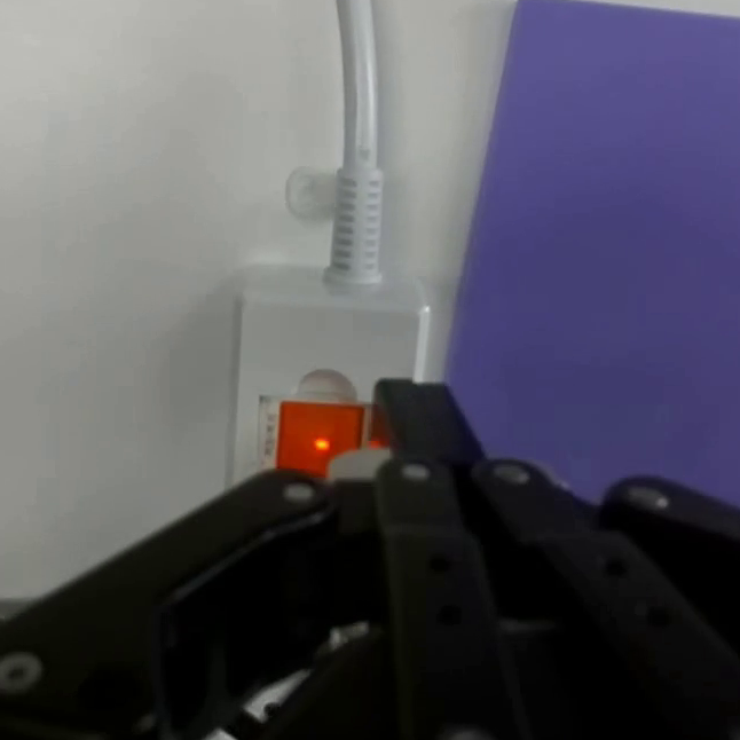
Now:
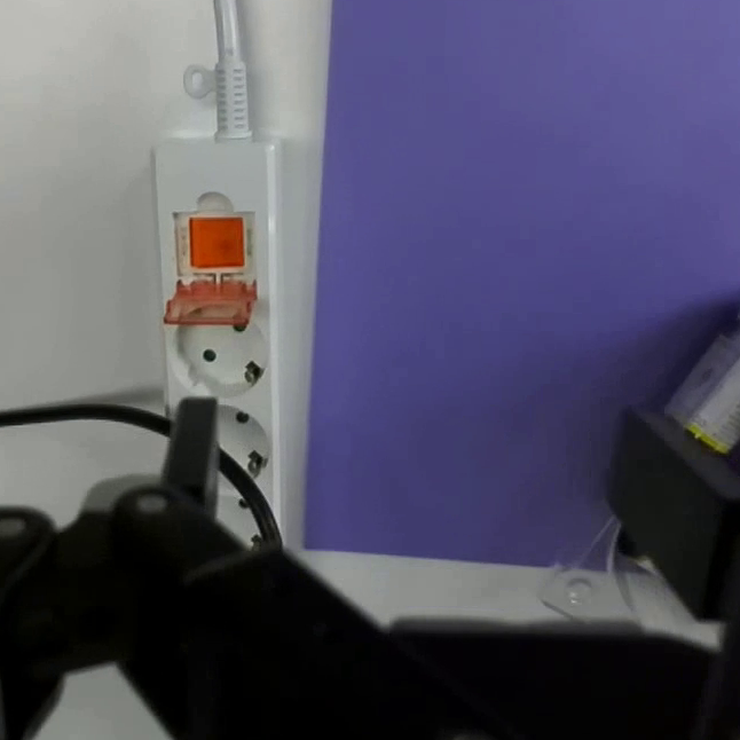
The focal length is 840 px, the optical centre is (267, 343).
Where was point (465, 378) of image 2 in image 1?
hidden
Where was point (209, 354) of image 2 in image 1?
hidden
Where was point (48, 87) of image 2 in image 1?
[81, 167]
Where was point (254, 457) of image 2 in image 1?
hidden
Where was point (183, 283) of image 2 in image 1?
hidden
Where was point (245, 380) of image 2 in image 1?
hidden
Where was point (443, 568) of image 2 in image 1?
out of view
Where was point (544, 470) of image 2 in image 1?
hidden
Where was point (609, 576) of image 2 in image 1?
out of view
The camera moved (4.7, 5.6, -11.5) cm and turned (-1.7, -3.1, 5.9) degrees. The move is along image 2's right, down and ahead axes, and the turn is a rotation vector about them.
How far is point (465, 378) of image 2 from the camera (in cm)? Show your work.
Same point in image 1: hidden, so can't triangulate
Depth ≈ 37.9 cm
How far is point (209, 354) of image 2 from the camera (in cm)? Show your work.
Same point in image 1: hidden, so can't triangulate
Depth ≈ 34.8 cm
